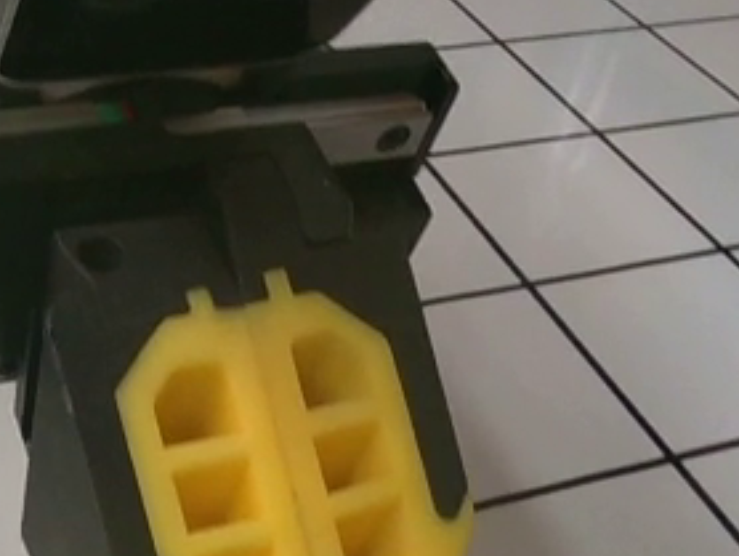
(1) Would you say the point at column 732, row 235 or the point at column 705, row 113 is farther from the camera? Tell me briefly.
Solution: The point at column 705, row 113 is the farther one.
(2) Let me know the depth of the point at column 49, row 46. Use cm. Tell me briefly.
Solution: The depth is 12.7 centimeters.
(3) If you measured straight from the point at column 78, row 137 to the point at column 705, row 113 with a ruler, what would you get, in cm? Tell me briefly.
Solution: 50.7 centimeters or so.
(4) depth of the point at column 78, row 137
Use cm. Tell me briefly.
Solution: About 14.1 centimeters.
